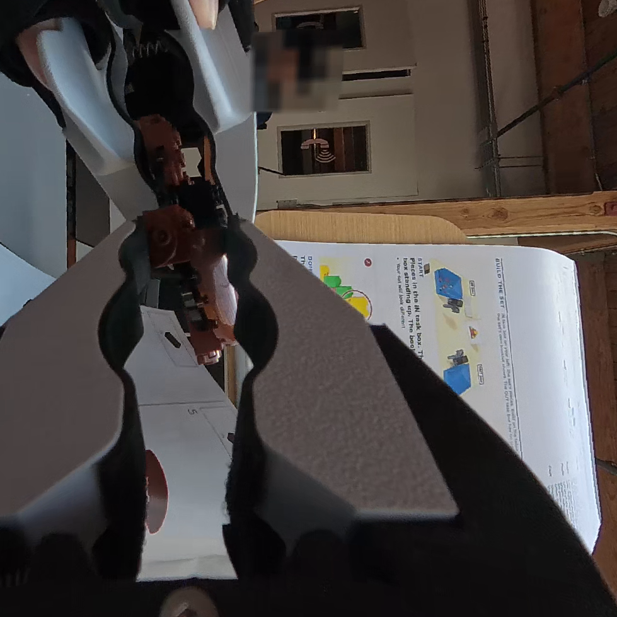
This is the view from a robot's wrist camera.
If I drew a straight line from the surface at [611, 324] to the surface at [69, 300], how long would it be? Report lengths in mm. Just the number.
4719

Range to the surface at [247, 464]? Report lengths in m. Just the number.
0.08

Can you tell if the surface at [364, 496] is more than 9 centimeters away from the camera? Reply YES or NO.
NO.

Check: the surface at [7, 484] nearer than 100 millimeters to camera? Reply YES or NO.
YES.

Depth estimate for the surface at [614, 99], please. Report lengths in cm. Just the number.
405

